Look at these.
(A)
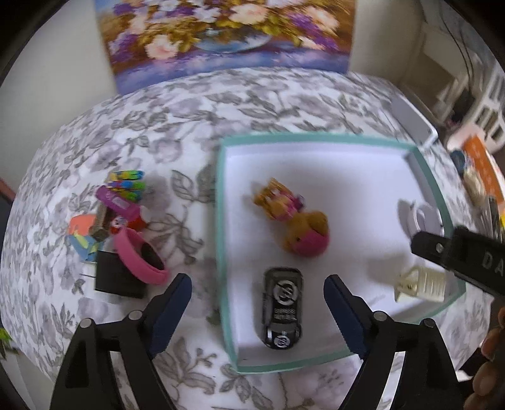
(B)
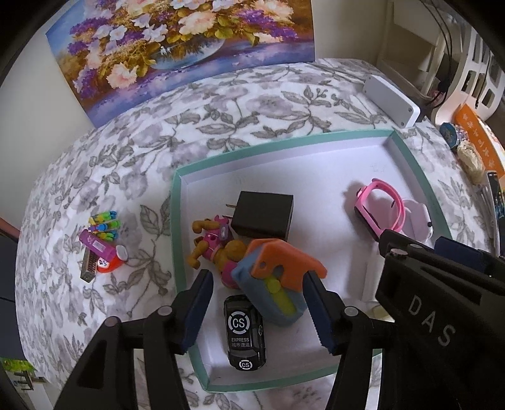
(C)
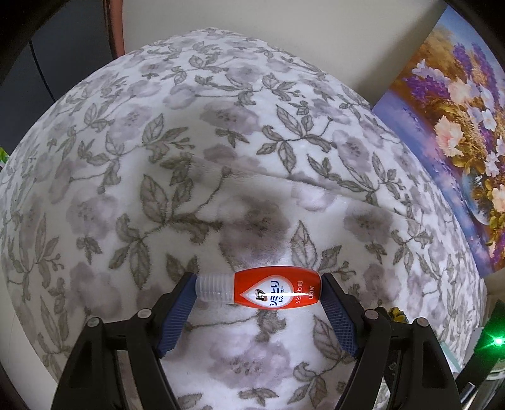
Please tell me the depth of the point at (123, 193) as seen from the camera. 6.0 in
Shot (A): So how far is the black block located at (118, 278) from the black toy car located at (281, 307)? 5.6 in
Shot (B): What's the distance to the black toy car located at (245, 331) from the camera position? 5.2 in
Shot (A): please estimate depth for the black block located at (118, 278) 5.3 in
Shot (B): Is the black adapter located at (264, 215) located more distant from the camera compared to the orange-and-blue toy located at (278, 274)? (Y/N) Y
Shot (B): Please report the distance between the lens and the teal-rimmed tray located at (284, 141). 7.7 in
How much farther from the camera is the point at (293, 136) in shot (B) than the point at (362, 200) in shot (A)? 1.4 in
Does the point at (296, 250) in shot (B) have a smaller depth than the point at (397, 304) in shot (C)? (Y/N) Y
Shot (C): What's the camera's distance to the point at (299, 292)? 4.1 in
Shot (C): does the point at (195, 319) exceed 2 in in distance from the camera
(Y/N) Y
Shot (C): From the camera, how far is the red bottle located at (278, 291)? 4.1 in
